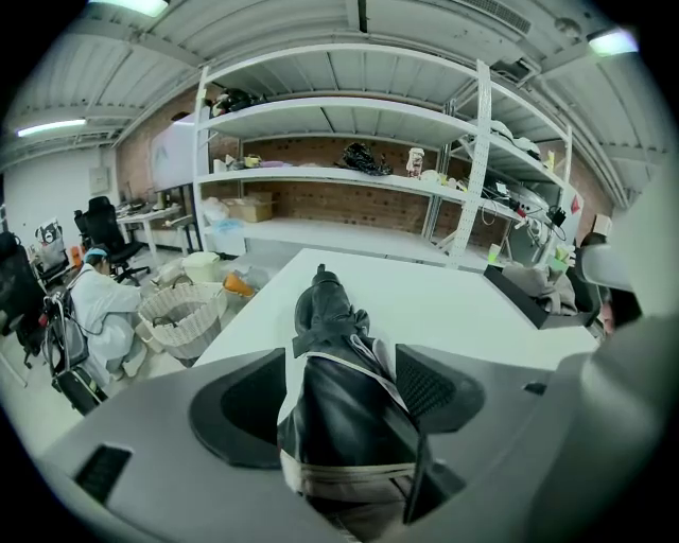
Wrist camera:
Query: Tell me the distance between the spot seen at column 330, row 319 and the point at column 454, row 338. Give it in meters.
Result: 0.172 meters
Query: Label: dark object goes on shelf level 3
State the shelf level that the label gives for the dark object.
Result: The label gives shelf level 3.
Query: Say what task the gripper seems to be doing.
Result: Handling a dark object at a white table
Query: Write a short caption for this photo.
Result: A wrist camera looks over a dark object and a white table towards metal shelves in a cluttered workroom.
Query: What's the z-distance of the spot seen at column 330, row 319 from the camera in meters?
Result: 0.128 meters
Query: Compared to the point at column 353, row 122, how much farther from the lens is the point at column 368, row 228 in meters?
Result: 0.521 meters
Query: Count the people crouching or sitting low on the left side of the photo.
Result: One person
Query: Judging from the image, how far is the point at column 370, row 196 from the table seen at column 456, row 309 in meters?
Result: 1.415 meters
